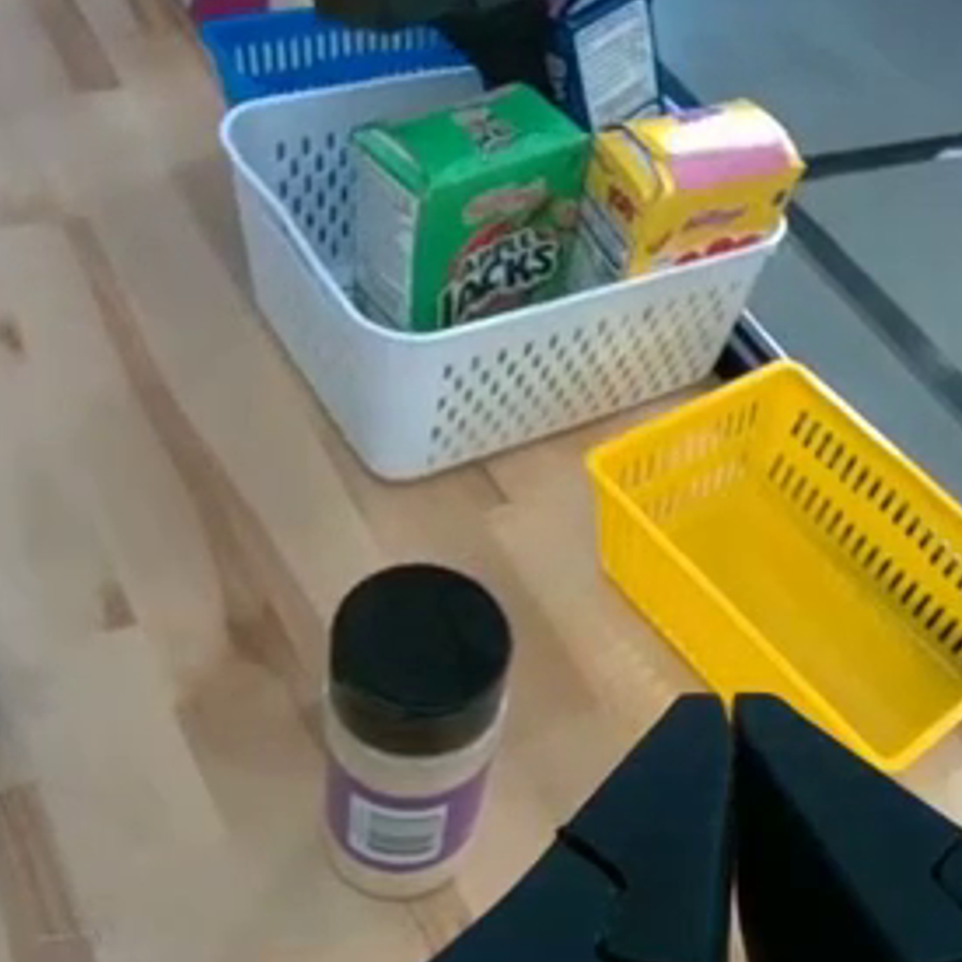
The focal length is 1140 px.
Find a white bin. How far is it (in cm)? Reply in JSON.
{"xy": [435, 397], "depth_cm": 42.1}
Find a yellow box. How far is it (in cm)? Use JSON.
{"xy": [694, 169], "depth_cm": 40.8}
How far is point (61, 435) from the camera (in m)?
0.429
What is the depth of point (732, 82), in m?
2.343
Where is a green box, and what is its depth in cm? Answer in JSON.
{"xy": [467, 169], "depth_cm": 38.2}
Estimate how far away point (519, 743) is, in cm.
39.0
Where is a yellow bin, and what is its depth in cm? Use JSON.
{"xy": [841, 599], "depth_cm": 45.4}
